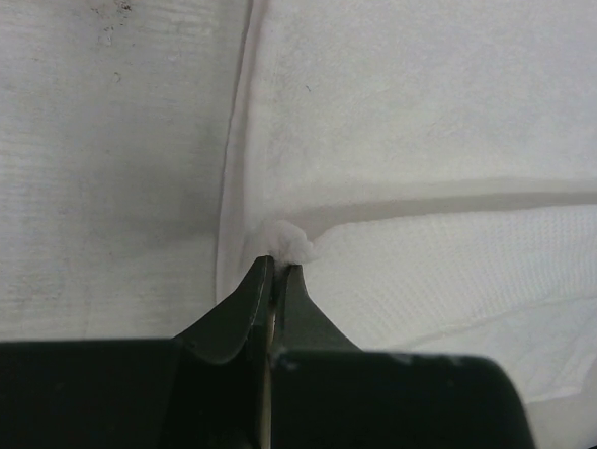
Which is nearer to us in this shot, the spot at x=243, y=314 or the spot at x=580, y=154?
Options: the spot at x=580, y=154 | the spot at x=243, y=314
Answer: the spot at x=243, y=314
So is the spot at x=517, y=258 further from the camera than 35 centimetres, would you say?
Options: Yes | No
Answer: No
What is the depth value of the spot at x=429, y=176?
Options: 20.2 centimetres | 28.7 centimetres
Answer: 20.2 centimetres
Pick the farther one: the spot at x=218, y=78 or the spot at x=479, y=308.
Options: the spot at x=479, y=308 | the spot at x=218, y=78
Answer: the spot at x=479, y=308
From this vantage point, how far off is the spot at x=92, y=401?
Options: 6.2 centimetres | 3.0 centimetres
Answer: 3.0 centimetres
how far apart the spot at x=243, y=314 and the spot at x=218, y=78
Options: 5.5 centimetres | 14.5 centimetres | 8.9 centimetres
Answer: 8.9 centimetres
